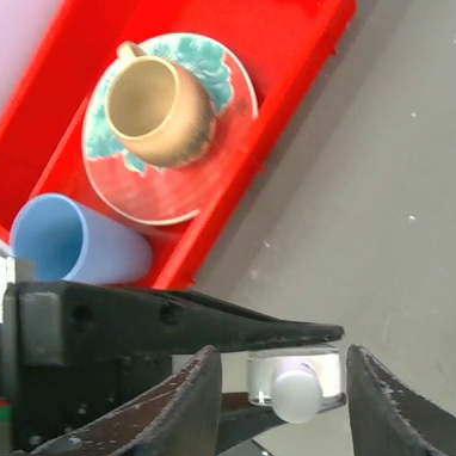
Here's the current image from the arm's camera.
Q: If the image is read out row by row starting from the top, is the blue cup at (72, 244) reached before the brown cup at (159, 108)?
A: no
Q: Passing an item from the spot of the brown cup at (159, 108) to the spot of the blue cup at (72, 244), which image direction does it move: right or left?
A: left
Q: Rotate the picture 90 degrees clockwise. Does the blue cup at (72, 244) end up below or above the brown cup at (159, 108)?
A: above
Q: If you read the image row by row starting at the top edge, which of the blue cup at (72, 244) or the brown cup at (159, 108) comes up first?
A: the brown cup
